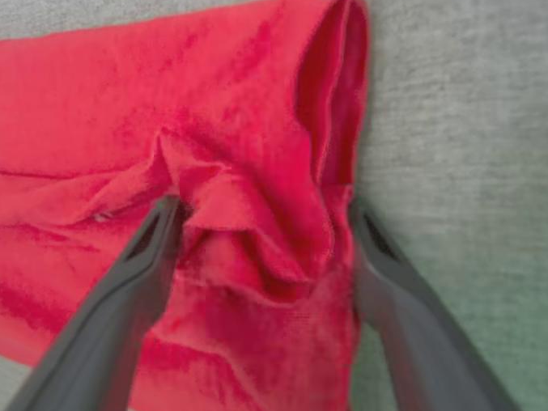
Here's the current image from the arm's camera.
What is the true 3D distance from pixel (87, 64) to pixel (304, 396)?
A) 18.4 centimetres
B) 12.0 centimetres
Answer: B) 12.0 centimetres
the depth at pixel (116, 5)?
A) 3.6 centimetres
B) 12.8 centimetres
C) 6.8 centimetres
Answer: B) 12.8 centimetres
Pixel (316, 101) from pixel (260, 62), distance (centimeters)?
Answer: 2.0 centimetres
Which is the closer of the two, pixel (304, 396) or pixel (87, 64)?
A) pixel (87, 64)
B) pixel (304, 396)
Answer: B) pixel (304, 396)
How far is pixel (138, 325) from where the picture was taken?
A) 3.9 centimetres
B) 7.8 centimetres
C) 1.9 centimetres
Answer: B) 7.8 centimetres
Distance of pixel (24, 171) from the lens?
A) 25.3 centimetres
B) 14.5 centimetres
Answer: B) 14.5 centimetres
